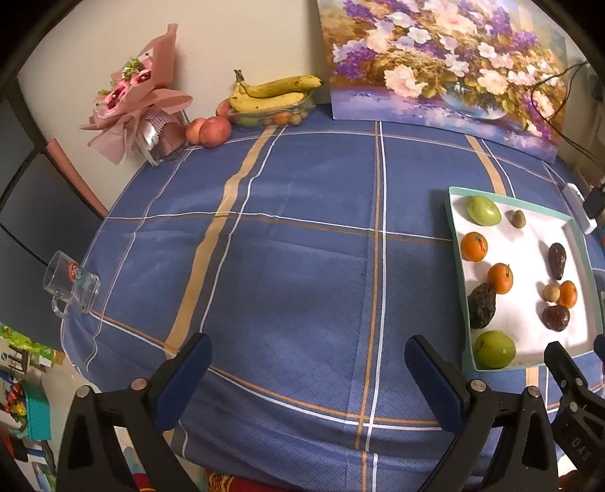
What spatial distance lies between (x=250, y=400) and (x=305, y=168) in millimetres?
328

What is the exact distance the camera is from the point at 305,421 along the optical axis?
0.597ft

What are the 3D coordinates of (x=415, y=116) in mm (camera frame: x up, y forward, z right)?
(307, 365, 225)

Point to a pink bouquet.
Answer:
(140, 95)

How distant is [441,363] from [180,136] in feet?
2.12

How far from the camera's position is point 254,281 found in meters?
0.27

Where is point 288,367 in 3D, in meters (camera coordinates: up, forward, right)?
(-0.100, 0.213, -0.017)

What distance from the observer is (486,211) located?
0.731ft

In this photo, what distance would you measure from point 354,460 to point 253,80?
701mm

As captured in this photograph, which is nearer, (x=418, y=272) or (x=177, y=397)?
(x=177, y=397)

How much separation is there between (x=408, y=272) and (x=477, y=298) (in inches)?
3.30

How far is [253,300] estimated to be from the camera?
0.26 metres

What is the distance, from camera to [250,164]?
37.7 centimetres

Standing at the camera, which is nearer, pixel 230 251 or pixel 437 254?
pixel 437 254

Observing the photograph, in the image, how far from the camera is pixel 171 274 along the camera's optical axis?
0.29 metres

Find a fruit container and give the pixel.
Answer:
(263, 119)

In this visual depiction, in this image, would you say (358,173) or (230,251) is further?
(358,173)

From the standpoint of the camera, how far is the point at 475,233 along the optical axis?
0.706 ft

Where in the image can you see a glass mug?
(72, 286)

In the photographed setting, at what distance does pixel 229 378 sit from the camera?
0.21m
